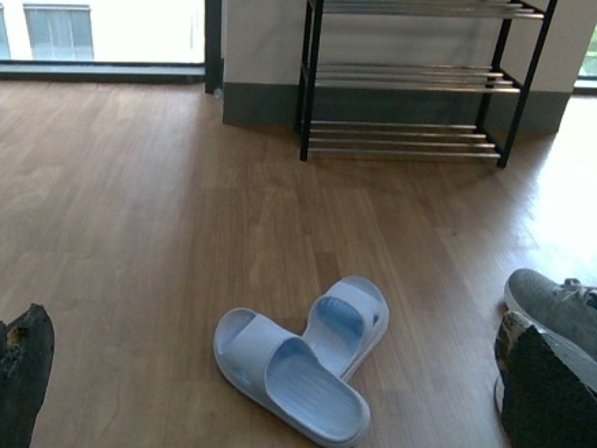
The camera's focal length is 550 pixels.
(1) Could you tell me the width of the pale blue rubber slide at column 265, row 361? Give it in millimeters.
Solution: 95
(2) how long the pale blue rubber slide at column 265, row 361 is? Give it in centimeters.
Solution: 22.8
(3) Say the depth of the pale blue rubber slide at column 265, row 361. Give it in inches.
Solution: 26.4
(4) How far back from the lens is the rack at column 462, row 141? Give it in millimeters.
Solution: 1364
